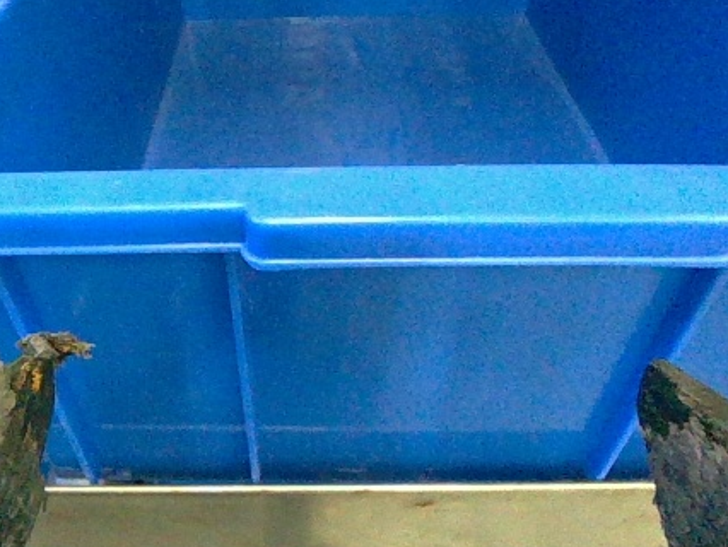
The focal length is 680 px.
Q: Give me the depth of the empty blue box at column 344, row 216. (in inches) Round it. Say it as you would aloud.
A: Six inches
